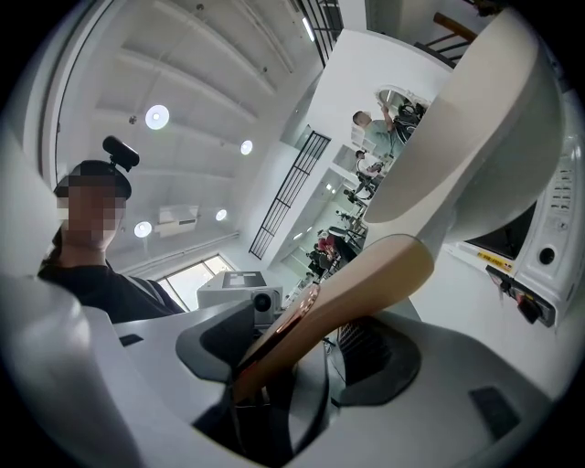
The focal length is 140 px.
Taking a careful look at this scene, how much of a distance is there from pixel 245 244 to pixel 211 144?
465.4 centimetres

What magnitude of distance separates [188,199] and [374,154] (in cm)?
597.9

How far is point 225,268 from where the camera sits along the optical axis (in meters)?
5.525

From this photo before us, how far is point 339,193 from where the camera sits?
6917mm

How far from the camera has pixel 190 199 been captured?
425.6 cm

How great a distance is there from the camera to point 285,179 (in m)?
5.270

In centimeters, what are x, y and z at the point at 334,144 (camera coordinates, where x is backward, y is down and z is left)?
(-422.1, -310.1, -141.0)

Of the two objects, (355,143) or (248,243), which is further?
(248,243)

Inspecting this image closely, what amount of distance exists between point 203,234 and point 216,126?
4224 millimetres

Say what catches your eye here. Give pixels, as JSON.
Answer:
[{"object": "bowl", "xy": [474, 120]}, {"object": "knob", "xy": [547, 258]}, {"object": "handle", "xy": [366, 280]}]

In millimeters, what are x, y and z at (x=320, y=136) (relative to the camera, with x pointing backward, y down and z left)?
(-4427, -3584, -989)

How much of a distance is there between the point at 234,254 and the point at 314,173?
16.128 feet

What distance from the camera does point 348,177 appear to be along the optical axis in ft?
14.631

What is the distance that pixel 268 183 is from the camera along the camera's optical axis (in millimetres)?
5543

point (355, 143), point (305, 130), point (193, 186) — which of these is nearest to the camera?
point (355, 143)

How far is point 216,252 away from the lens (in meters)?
5.582

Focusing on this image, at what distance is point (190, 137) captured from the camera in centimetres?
309.2

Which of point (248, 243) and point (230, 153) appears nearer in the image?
point (230, 153)
